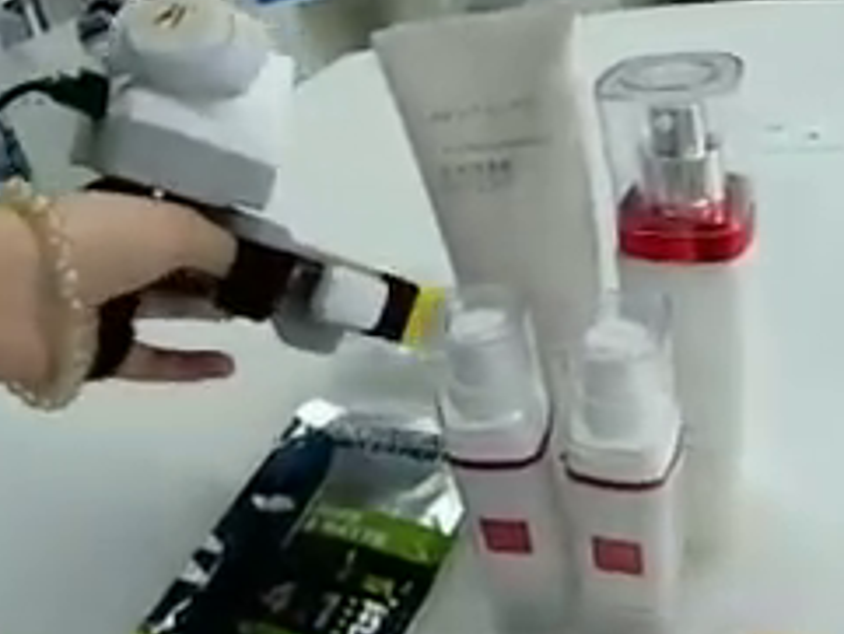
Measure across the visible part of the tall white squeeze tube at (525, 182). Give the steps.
Real size ≈ 4.9 cm
Edge pixels: (430, 194), (589, 174)
Size in the image = √((589 − 430)² + (194 − 174)²) = 160 px
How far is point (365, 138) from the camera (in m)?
0.783
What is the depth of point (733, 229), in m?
0.178
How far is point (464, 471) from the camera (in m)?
0.208
